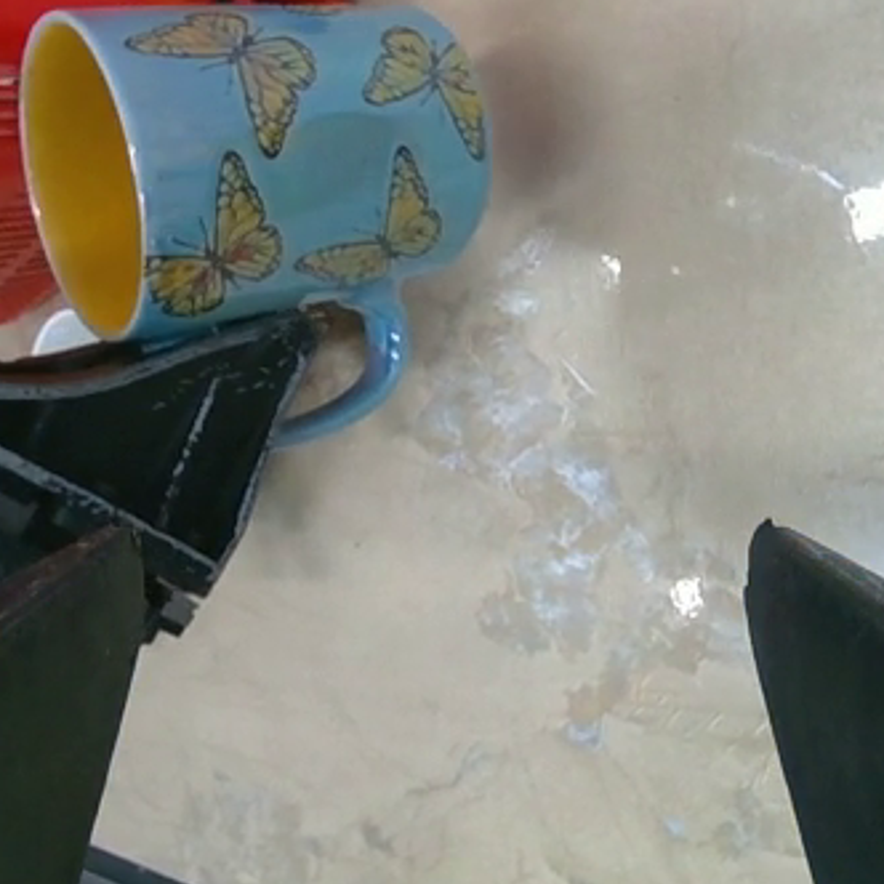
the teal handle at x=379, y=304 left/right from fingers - Left: 0.8 inches
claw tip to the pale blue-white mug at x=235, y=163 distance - 5.6 inches
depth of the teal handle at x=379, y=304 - 12.8 inches
